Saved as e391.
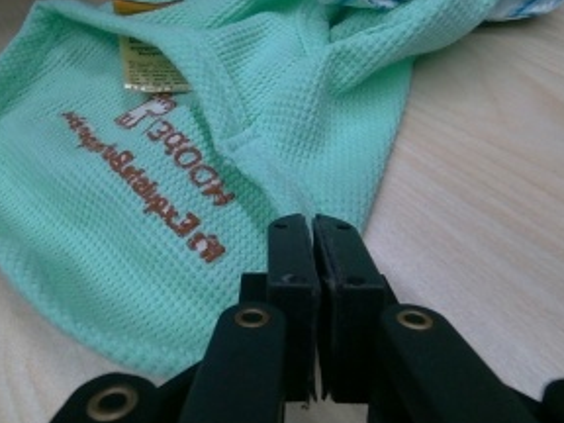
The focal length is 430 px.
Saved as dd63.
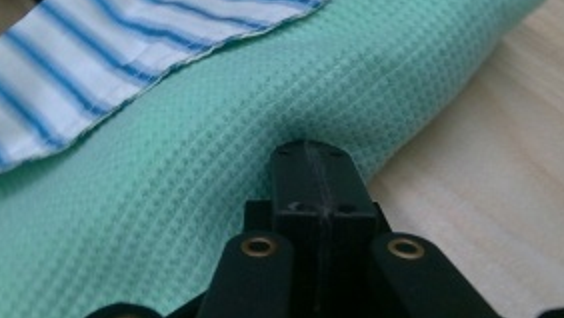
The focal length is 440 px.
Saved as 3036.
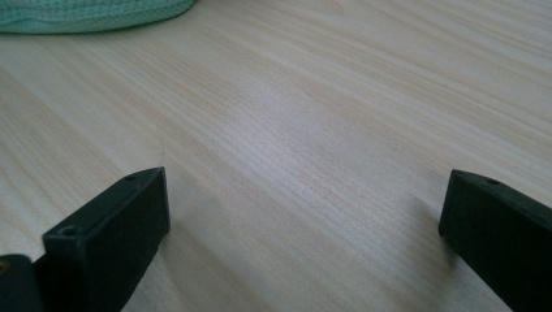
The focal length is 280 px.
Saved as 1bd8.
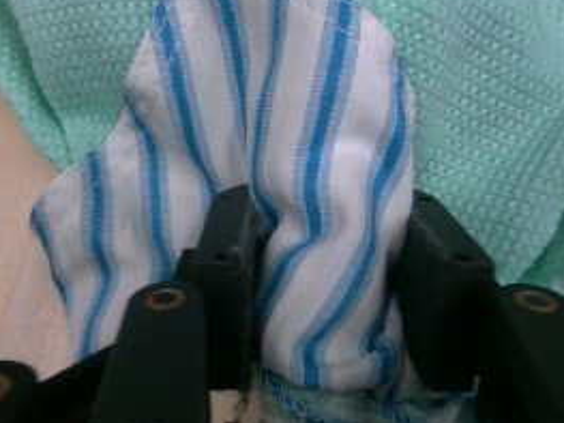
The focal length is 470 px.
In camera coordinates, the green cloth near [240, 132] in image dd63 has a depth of 3.4 inches.
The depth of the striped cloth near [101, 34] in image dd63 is 4.8 inches.
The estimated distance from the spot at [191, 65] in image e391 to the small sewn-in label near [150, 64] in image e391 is 1.0 inches.
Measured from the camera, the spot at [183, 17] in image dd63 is 4.5 inches away.
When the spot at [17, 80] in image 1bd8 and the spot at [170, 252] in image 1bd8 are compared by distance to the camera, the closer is the spot at [170, 252] in image 1bd8.
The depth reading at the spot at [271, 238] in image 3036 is 3.8 inches.
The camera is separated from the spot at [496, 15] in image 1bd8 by 3.6 inches.
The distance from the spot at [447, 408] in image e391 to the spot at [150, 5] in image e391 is 7.4 inches.
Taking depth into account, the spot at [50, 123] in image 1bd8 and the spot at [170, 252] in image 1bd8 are 1.6 inches apart.
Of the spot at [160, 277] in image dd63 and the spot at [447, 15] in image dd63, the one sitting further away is the spot at [447, 15] in image dd63.
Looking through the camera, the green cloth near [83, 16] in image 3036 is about 5.4 inches away.
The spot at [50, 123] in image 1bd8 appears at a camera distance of 4.0 inches.
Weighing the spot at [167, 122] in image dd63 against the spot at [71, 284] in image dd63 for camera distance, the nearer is the spot at [71, 284] in image dd63.
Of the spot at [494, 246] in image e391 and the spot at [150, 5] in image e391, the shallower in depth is the spot at [494, 246] in image e391.
